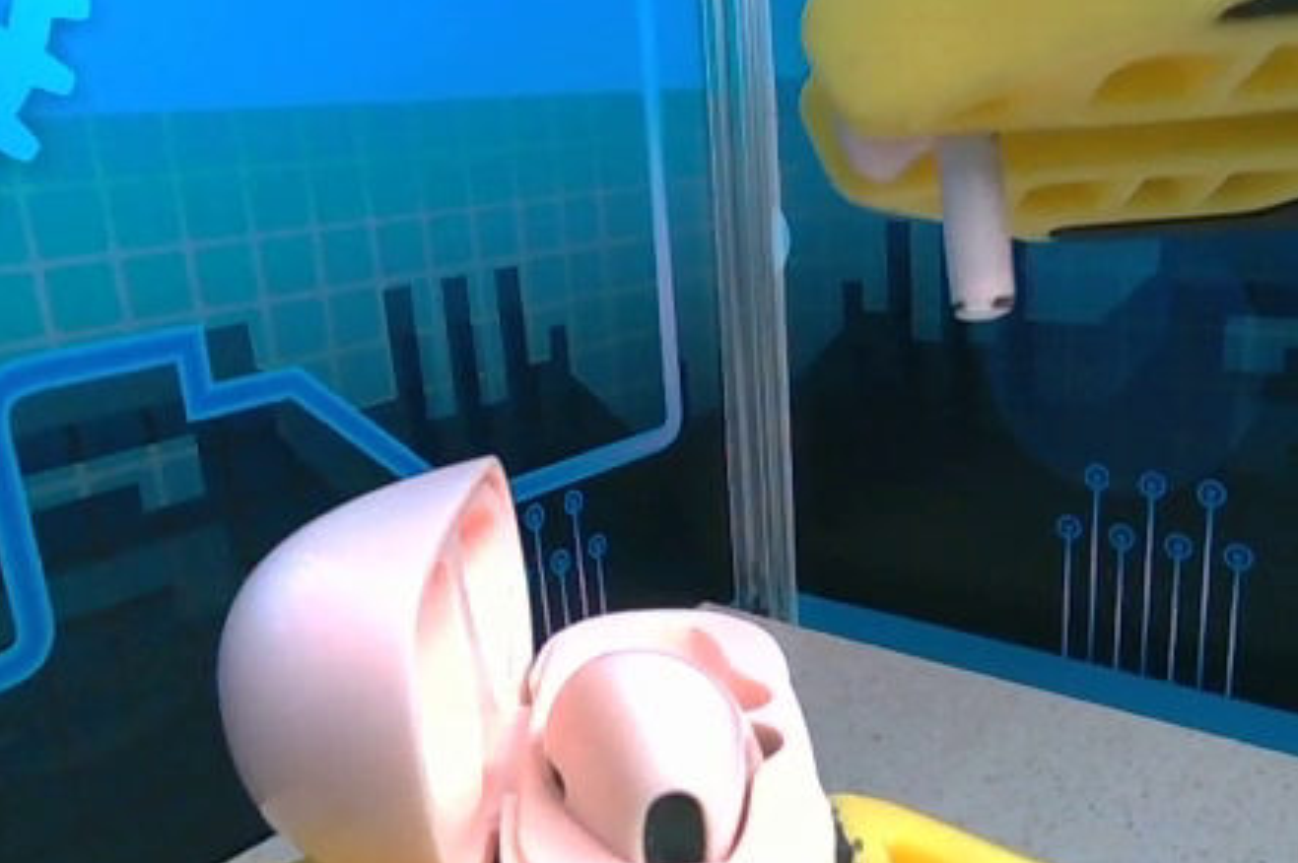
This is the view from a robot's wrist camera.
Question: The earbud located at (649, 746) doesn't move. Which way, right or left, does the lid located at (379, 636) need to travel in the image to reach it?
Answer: Right

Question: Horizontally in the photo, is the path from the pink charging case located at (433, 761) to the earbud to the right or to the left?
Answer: Right

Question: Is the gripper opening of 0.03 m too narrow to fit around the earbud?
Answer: No

